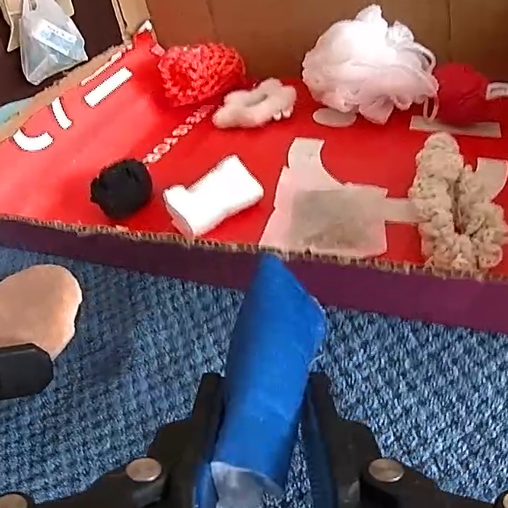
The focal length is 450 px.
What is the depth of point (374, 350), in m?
0.167
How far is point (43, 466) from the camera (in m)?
0.151
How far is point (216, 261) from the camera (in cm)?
17.5
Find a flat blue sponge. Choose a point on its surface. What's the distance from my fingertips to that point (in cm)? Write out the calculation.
Where the fingertips would meet: pixel (265, 396), depth ≈ 12.9 cm
Flat blue sponge: pixel (272, 373), depth ≈ 10.1 cm
Ahead = object depth - fingertip depth = 10.1 - 12.9 = -2.8 cm
Right of the fingertips ≈ 0.1 cm
Down from the fingertips ≈ -1.3 cm
Total distance = √(ahead² + right² + down²) = √((-2.8)² + 0.1² + (-1.3)²) = 3.1 cm
